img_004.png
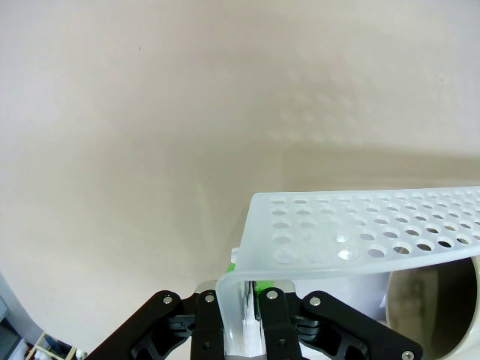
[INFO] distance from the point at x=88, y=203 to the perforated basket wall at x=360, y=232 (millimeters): 196
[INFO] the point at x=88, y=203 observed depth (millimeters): 197
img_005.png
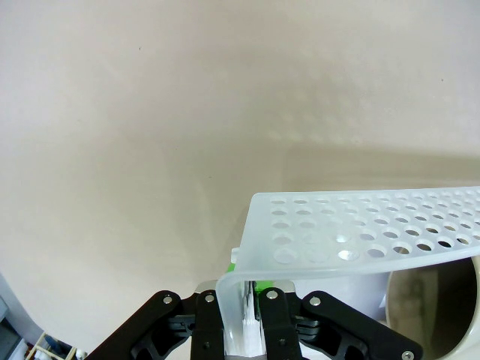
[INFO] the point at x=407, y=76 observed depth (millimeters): 127
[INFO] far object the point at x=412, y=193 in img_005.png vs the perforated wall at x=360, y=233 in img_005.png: point at x=412, y=193 in img_005.png
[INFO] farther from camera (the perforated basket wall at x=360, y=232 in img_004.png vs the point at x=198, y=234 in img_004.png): point at x=198, y=234 in img_004.png
